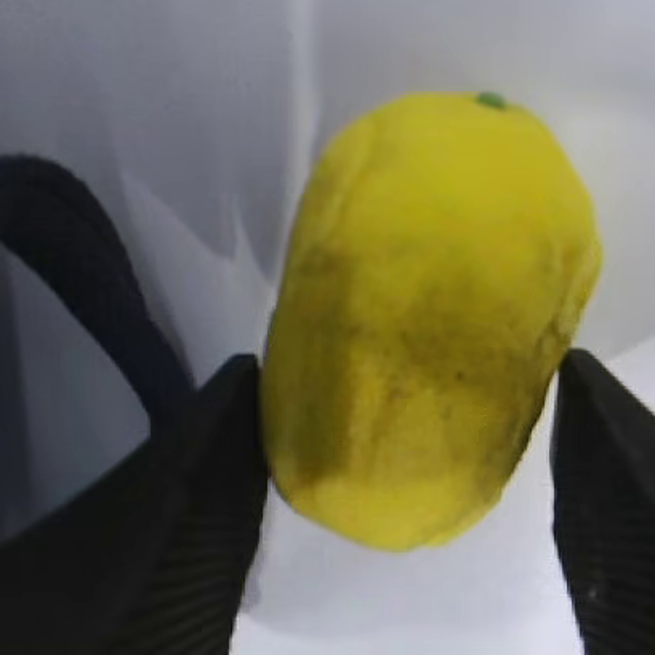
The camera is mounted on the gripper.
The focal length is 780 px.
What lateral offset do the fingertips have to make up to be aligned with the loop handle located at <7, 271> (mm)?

That's 81 millimetres left.

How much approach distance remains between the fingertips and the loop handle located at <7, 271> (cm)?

Something like 4.9 centimetres.

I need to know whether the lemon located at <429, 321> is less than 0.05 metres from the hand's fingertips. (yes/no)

yes

